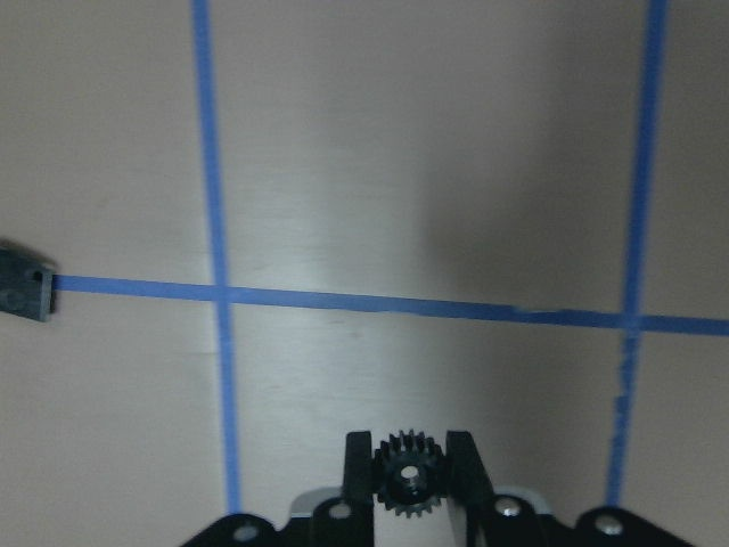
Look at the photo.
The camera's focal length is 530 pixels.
Q: Check whether the distance from the camera to point (177, 385) is below 6.8 inches. Write 1 for yes and 0 for no.
A: 0
Q: What's the distance between the small black toothed bearing gear at (409, 479) and point (232, 491) (inches)?
A: 9.9 inches
Q: Between the small black toothed bearing gear at (409, 479) and point (206, 104), which is further from where the shot was taken?
A: point (206, 104)
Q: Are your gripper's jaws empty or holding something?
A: Holding something
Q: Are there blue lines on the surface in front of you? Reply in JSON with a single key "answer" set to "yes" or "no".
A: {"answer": "yes"}
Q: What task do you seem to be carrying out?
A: I seem to be moving a small black gear held in my gripper over a surface marked with blue lines.
Q: What's the distance to point (232, 491) from the camera position (inches)?
A: 13.7 inches
